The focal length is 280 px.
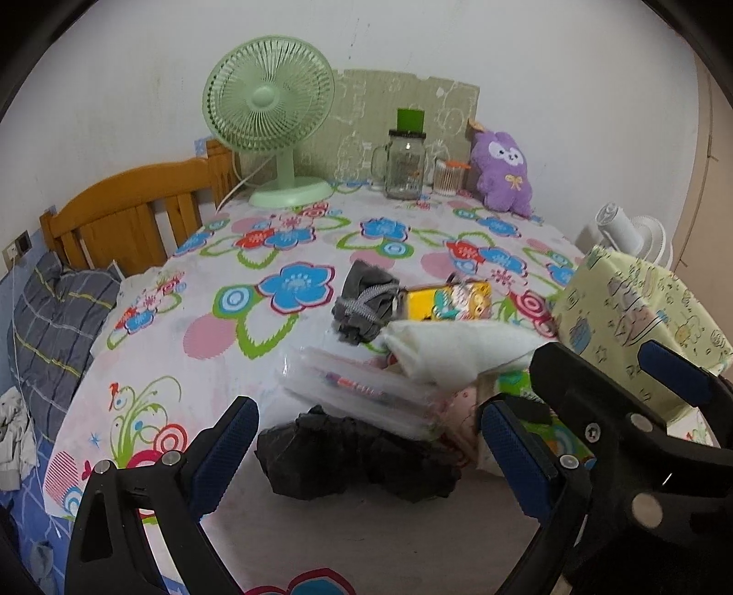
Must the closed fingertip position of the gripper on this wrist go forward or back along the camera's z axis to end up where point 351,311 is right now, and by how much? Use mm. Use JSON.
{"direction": "forward", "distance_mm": 77}

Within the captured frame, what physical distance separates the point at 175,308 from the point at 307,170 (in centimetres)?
48.3

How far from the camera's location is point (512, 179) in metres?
0.484

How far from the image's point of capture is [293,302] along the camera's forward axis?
0.265 m

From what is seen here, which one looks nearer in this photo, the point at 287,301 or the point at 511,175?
the point at 287,301

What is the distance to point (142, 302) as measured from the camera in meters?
0.258

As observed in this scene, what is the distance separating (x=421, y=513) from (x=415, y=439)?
0.052 meters

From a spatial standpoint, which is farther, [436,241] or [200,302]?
[436,241]

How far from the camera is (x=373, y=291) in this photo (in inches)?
8.20

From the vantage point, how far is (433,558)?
0.358ft

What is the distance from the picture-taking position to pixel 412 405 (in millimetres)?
135

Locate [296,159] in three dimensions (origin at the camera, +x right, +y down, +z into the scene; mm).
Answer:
(-172, -376, 569)

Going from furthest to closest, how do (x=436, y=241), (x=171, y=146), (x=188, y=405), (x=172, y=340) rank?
(x=171, y=146) > (x=436, y=241) > (x=172, y=340) > (x=188, y=405)

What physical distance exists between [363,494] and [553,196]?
2.791ft

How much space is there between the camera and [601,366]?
6.64 inches

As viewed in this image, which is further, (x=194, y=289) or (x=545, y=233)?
(x=545, y=233)

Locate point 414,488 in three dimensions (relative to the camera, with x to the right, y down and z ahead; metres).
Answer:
(0.023, 0.085, 0.123)

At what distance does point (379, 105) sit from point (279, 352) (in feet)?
1.909

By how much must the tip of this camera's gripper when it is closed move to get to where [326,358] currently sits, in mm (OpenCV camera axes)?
(-25, -12, 35)

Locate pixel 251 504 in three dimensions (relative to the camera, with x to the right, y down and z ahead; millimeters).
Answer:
(-68, 107, 128)

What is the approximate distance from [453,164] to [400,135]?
141mm

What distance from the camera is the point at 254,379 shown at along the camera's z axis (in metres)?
0.197

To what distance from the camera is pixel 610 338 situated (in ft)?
0.526

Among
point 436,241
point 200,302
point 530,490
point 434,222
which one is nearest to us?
point 530,490

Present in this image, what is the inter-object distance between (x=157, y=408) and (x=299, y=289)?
0.179 meters

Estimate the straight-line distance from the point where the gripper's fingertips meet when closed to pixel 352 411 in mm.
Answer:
21

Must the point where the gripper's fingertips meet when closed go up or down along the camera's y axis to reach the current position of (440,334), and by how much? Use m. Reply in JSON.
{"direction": "up", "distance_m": 0.027}
